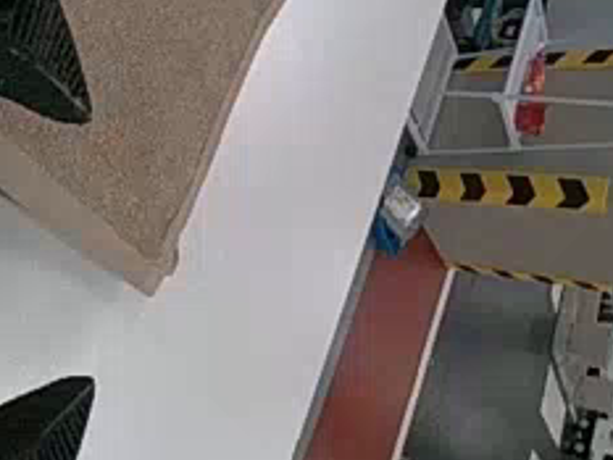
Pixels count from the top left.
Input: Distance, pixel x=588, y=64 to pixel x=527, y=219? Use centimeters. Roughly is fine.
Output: 68 cm
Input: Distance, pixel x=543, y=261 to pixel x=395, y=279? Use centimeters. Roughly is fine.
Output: 68 cm
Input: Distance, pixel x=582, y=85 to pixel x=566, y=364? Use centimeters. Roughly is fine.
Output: 523 cm
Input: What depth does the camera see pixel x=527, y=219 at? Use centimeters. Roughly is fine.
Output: 231 cm
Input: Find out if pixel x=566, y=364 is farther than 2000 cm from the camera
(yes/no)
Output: no
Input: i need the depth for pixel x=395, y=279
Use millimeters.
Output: 2573 mm
